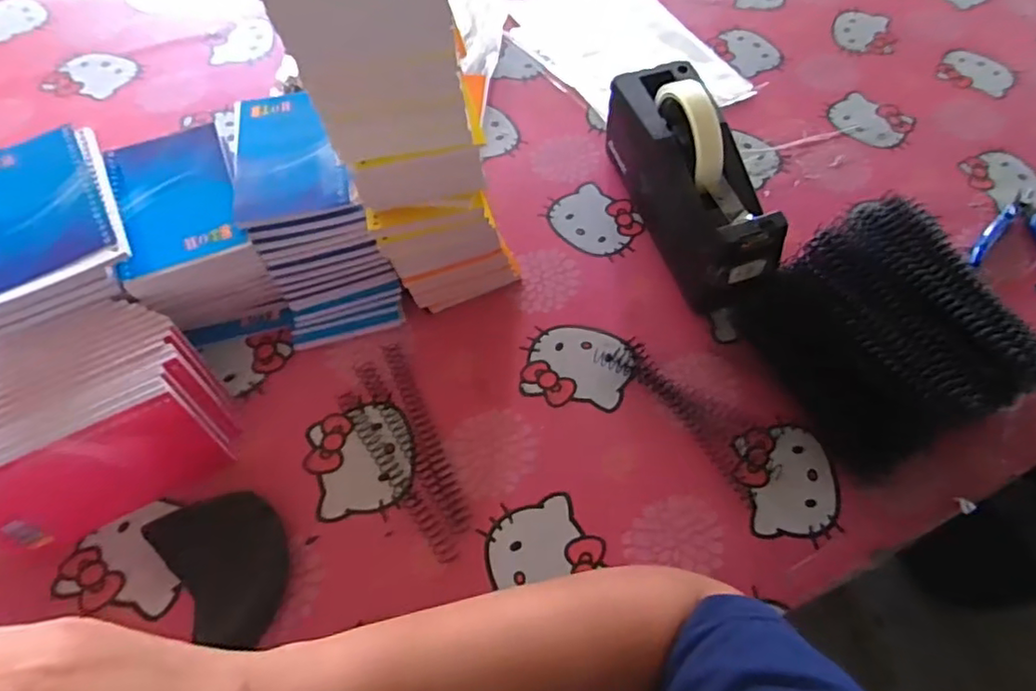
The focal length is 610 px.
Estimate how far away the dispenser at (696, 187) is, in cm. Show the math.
Edges: (629, 73), (751, 287)
Actual size ≈ 20.5 cm
Apparent size = √((751 − 629)² + (287 − 73)²) = 246 px
Distance from the camera = focal length × actual size / apparent size = 610 × 20.5 / 246 = 50.8 cm
